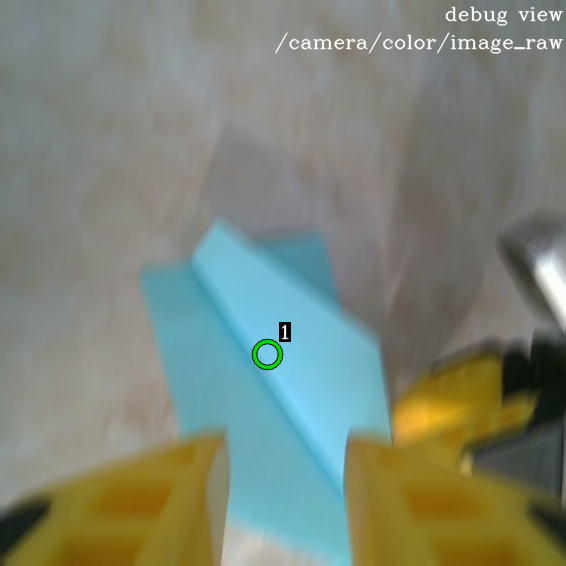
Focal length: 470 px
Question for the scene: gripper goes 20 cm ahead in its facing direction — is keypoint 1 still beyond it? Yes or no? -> no
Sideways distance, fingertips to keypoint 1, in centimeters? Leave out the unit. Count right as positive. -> -0.9
